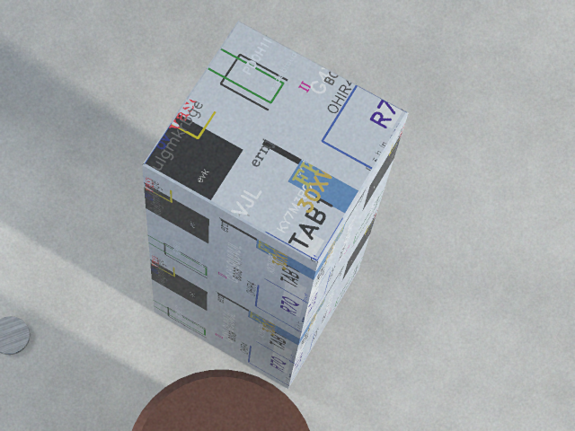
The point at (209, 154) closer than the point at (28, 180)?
yes

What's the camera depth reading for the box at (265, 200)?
about 559 millimetres

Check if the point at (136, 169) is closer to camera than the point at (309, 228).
no

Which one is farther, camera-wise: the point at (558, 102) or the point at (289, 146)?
the point at (558, 102)

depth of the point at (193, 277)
about 651 millimetres

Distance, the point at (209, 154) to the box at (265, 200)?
about 27 millimetres

